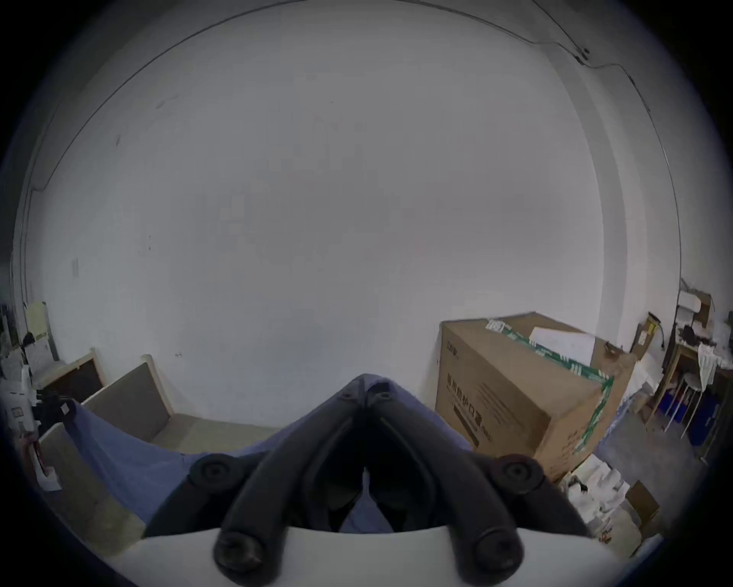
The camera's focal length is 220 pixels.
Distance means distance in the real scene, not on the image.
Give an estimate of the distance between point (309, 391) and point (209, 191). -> approximately 95.9 centimeters
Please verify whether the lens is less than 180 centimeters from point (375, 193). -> yes
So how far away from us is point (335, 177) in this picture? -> approximately 72.1 centimeters
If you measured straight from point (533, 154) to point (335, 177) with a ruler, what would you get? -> approximately 100.8 centimeters
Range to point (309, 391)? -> approximately 86.1 centimeters
